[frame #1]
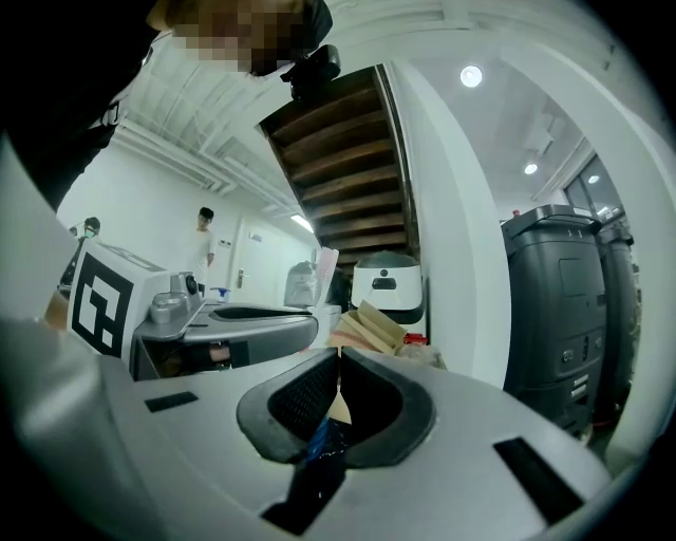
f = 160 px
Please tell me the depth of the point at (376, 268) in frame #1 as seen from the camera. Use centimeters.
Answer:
Roughly 103.4 centimeters from the viewpoint.
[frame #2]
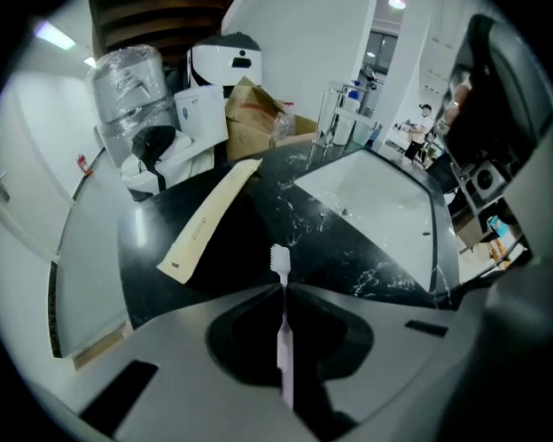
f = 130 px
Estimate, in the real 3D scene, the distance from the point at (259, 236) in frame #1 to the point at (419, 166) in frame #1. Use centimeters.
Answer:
About 259.0 centimeters.
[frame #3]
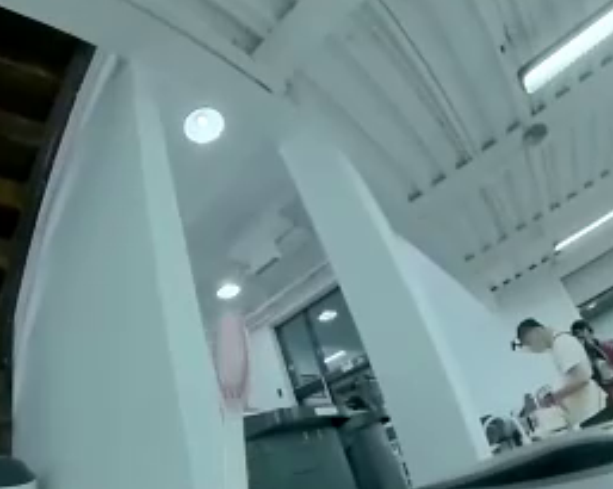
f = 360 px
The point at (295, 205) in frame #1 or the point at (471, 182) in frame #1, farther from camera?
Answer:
The point at (295, 205) in frame #1.
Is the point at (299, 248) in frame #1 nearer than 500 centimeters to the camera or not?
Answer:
yes
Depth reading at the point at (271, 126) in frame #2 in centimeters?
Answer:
About 76.2 centimeters from the camera.
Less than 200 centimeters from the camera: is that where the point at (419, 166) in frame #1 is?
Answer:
yes
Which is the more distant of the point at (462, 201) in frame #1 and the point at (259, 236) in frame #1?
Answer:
Probably the point at (259, 236) in frame #1.
